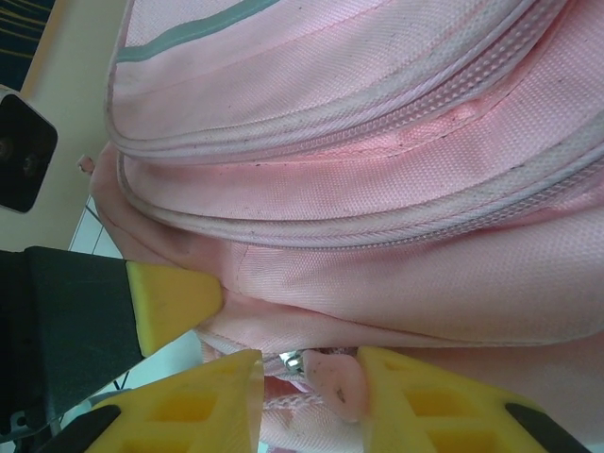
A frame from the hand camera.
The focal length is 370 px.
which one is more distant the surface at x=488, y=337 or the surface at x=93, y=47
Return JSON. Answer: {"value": "surface at x=93, y=47"}
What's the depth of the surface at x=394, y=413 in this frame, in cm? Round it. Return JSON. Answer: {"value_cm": 6}
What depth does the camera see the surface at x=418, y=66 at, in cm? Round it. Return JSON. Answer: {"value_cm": 8}
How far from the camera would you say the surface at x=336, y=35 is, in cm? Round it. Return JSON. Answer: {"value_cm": 11}
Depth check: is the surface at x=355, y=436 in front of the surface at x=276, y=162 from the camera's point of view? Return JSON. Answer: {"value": true}
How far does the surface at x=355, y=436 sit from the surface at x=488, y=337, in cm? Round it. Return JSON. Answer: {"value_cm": 4}
